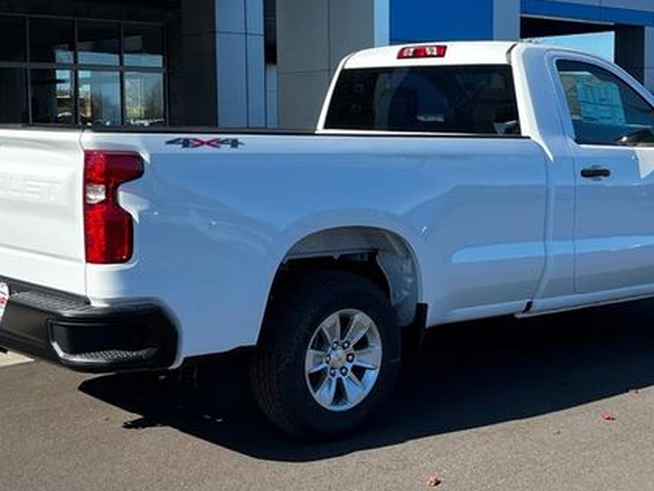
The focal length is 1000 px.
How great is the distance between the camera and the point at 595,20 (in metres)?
21.7

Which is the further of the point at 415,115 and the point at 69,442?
the point at 415,115

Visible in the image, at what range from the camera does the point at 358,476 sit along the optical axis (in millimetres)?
4805

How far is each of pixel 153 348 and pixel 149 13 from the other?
66.4 feet

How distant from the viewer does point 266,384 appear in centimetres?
502

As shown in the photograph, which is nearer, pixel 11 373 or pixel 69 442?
pixel 69 442

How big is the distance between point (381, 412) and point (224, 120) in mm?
8888

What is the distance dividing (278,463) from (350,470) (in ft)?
1.19

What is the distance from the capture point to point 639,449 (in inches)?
201

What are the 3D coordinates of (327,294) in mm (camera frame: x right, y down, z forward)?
(0, 250, 5112)

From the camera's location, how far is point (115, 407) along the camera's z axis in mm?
5898

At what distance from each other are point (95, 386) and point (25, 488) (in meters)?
1.71

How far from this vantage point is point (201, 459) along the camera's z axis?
5.04 meters

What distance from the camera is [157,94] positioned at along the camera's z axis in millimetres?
23763

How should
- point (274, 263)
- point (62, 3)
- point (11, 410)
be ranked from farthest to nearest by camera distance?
point (62, 3)
point (11, 410)
point (274, 263)

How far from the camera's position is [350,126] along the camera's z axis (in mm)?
7288

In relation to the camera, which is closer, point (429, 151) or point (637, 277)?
point (429, 151)

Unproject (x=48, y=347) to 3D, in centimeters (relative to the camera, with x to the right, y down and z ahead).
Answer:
(-126, 46, 454)

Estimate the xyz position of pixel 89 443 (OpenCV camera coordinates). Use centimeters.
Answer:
(-125, 104, 528)

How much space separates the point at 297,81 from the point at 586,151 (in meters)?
6.34

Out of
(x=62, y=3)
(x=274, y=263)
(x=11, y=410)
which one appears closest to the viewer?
(x=274, y=263)

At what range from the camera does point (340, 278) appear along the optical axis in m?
5.24

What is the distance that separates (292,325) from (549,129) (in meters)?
2.26
